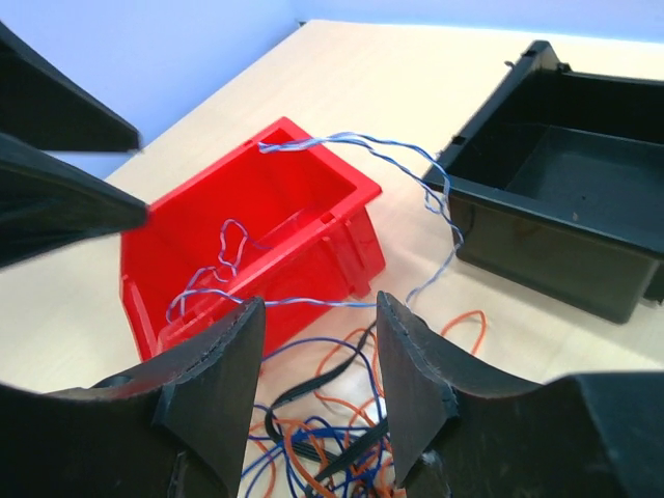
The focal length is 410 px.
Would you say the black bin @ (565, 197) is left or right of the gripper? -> right
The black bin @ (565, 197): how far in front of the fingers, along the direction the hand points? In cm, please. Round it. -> 12 cm
